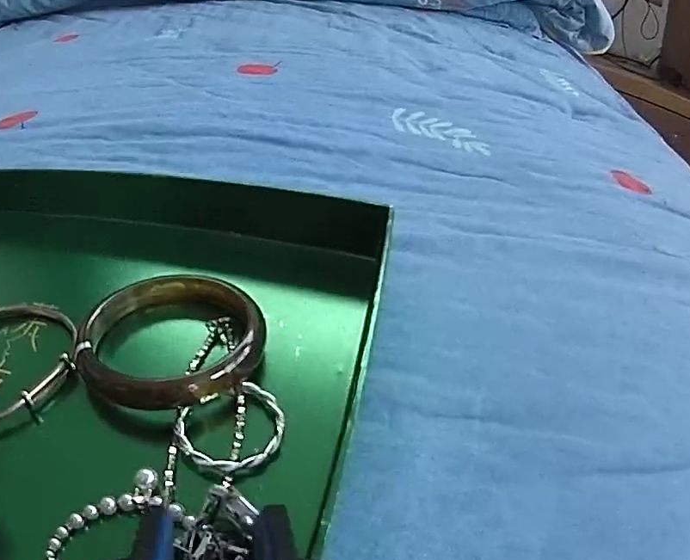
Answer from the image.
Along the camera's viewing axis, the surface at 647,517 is 0.169 meters out.
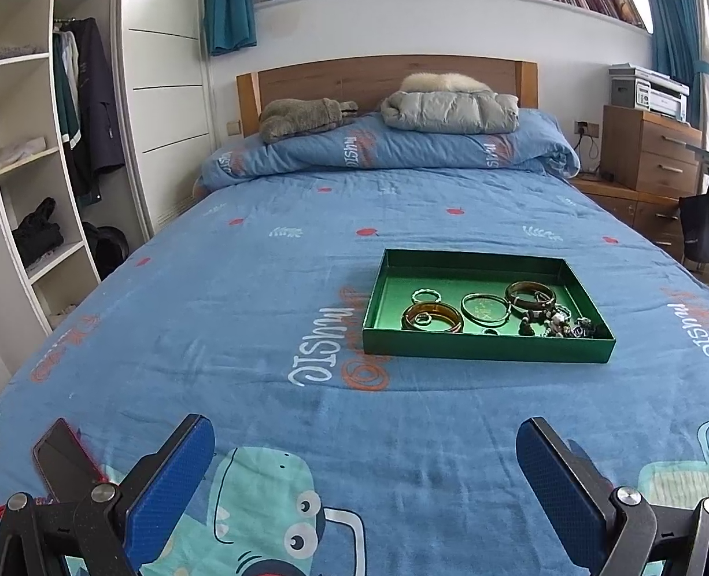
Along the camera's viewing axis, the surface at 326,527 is 0.231 meters out.
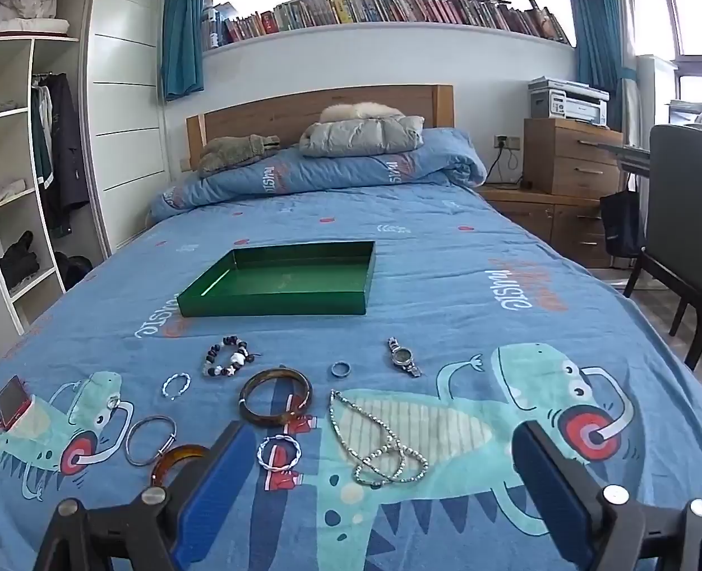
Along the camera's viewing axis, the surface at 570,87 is 1.362 meters out.
